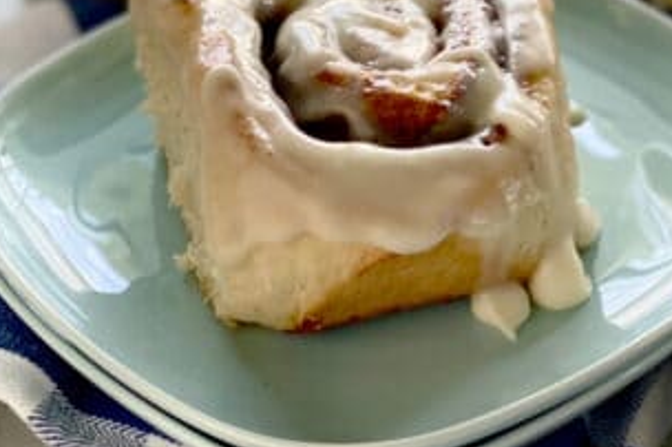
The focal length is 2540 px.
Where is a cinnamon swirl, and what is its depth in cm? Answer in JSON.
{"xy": [357, 109], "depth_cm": 47.4}
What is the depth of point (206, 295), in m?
0.48
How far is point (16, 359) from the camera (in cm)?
49.1
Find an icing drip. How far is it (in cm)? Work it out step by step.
Location: (560, 277)
Edges: (553, 308), (571, 237)
Apparent size = √((571 − 553)² + (308 − 237)²) = 73 px
True size ≈ 1.4 cm
Depth = focal length × true size / apparent size = 2540 × 1.4 / 73 = 48.7 cm
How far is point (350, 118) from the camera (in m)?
0.47
